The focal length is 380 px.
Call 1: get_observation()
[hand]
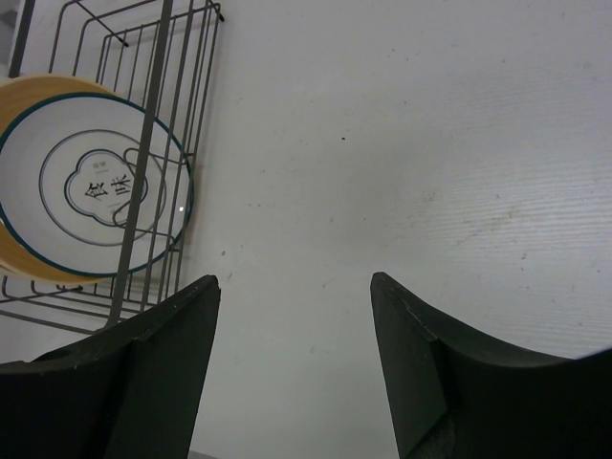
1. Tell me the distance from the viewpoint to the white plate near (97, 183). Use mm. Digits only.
371
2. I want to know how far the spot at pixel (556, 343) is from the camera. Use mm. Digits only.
272
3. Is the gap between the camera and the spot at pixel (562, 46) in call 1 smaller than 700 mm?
yes
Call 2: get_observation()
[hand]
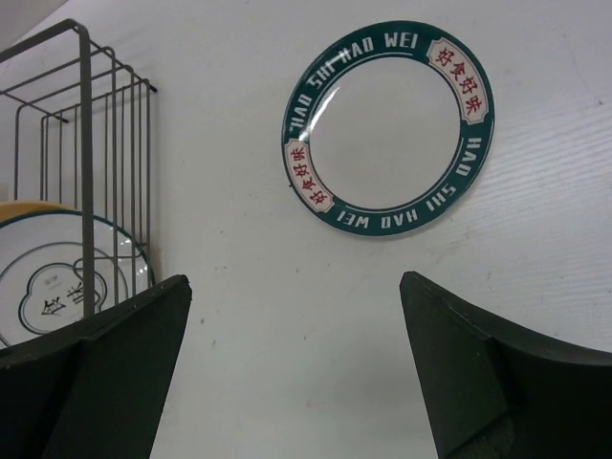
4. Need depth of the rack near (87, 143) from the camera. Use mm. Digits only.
350
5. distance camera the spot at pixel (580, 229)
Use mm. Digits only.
264
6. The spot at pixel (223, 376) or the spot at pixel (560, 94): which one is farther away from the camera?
spot at pixel (223, 376)
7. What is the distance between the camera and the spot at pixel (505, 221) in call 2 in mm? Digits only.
286
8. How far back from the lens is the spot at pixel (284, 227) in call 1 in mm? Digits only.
382
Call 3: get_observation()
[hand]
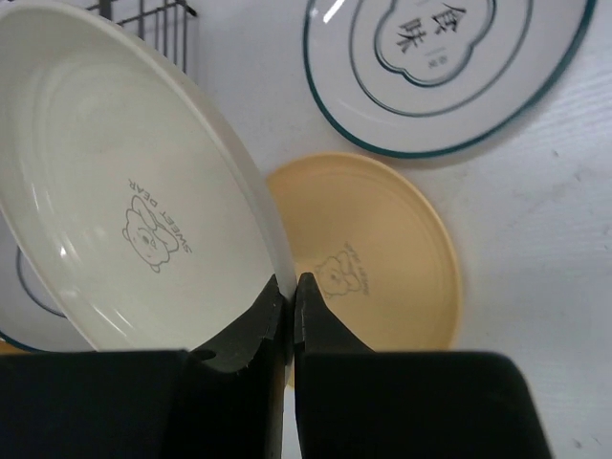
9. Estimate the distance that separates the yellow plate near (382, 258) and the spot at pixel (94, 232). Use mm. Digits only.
192
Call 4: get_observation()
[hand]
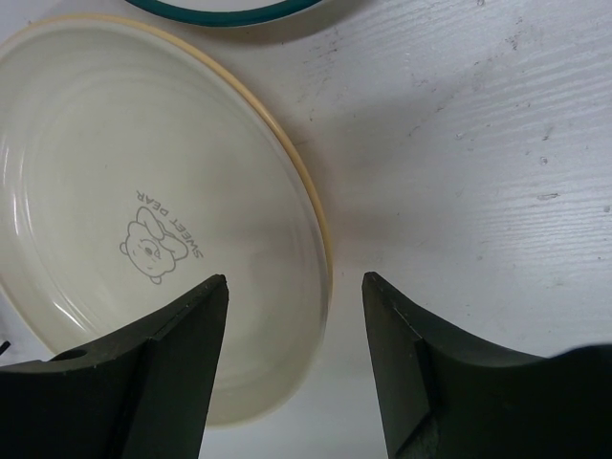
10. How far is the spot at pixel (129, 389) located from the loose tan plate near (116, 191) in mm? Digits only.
147
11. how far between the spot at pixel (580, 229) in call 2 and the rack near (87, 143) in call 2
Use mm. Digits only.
416
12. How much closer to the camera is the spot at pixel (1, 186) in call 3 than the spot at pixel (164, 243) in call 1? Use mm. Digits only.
208
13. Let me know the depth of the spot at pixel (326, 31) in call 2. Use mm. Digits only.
360
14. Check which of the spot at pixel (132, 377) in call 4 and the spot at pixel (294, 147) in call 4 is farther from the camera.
spot at pixel (294, 147) in call 4
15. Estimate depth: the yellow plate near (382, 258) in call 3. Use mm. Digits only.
285
